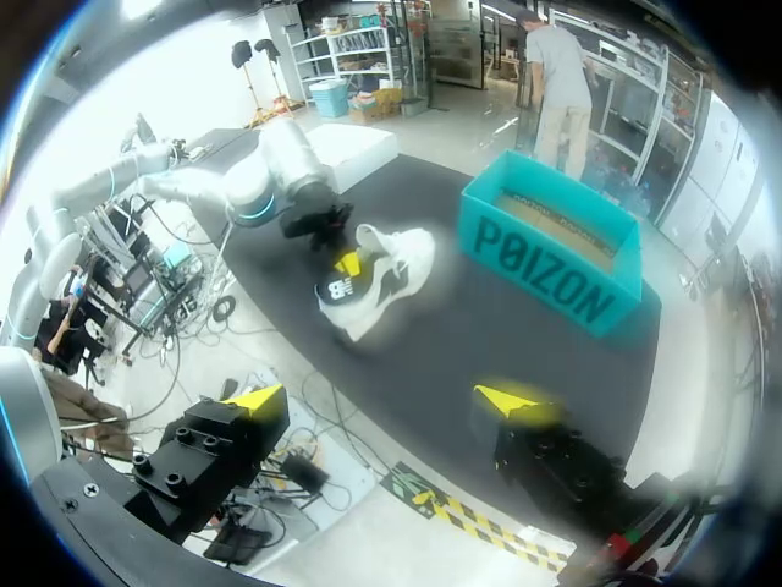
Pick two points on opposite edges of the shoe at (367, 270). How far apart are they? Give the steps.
Actual size ≈ 14.2 cm
Opposite edges: (344, 254), (405, 296)
Size in the image = √((405 − 344)² + (296 − 254)²) = 74 px
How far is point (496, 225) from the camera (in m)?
0.44
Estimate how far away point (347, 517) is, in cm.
81.9
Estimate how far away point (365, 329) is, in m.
0.46
